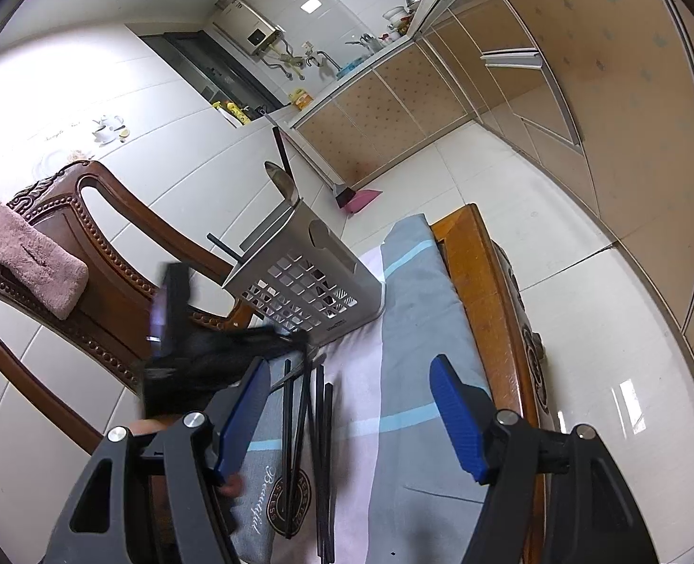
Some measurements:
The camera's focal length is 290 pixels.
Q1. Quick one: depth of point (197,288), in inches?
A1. Point (197,288) sits about 36.1in away.

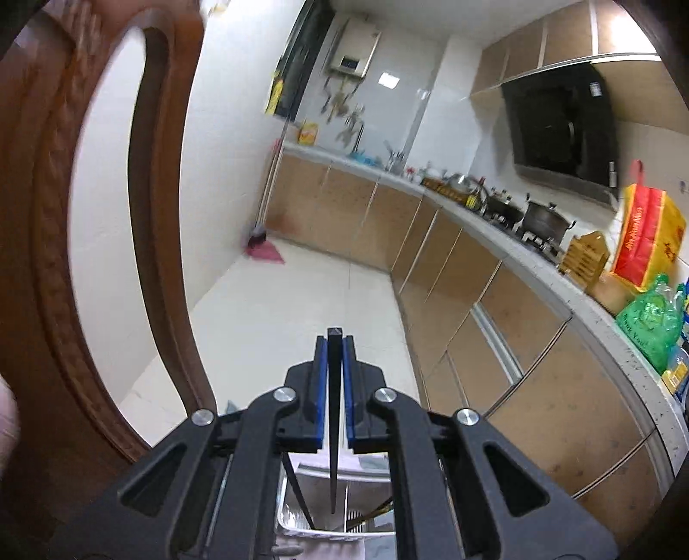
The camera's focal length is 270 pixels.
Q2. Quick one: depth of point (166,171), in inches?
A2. Point (166,171) sits about 6.6in away.

